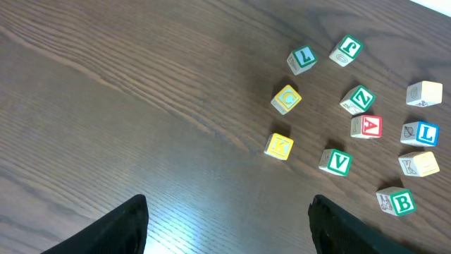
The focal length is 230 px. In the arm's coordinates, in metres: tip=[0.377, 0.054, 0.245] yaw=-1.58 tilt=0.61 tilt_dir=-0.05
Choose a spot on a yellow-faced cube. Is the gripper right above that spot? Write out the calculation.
Yellow-faced cube: at (279, 144)
Where the gripper would land: (220, 175)
Offset right in the picture ≈ 0.082 m
Offset up in the picture ≈ 0.045 m
Picture right, in the arm's axes = (cos(yaw), sin(yaw)) = (cos(-1.58), sin(-1.58)) = (-0.009, -1.000)
Picture up, in the arm's axes = (-sin(yaw), cos(yaw)) = (1.000, -0.009)
Move = offset right · picture right + offset up · picture up = 0.082 · (-0.009, -1.000) + 0.045 · (1.000, -0.009) = (0.044, -0.082) m
Goal = tip + move = (0.377, 0.054) + (0.044, -0.082) = (0.421, -0.028) m
Distance to move = √(0.044² + (-0.082)²) = 0.093 m
Lined up (within 0.02 m)? 0.093 ≥ 0.02, so no
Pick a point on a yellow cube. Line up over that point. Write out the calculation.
Yellow cube: at (417, 161)
Where the gripper would land: (220, 175)
Offset right in the picture ≈ 0.279 m
Offset up in the picture ≈ 0.024 m
Picture right, in the arm's axes = (cos(yaw), sin(yaw)) = (cos(-1.58), sin(-1.58)) = (-0.009, -1.000)
Picture up, in the arm's axes = (-sin(yaw), cos(yaw)) = (1.000, -0.009)
Move = offset right · picture right + offset up · picture up = 0.279 · (-0.009, -1.000) + 0.024 · (1.000, -0.009) = (0.021, -0.279) m
Goal = tip + move = (0.377, 0.054) + (0.021, -0.279) = (0.398, -0.225) m
Distance to move = √(0.021² + (-0.279)²) = 0.280 m
Lined up to begin with (within 0.02 m)? 0.280 ≥ 0.02, so no
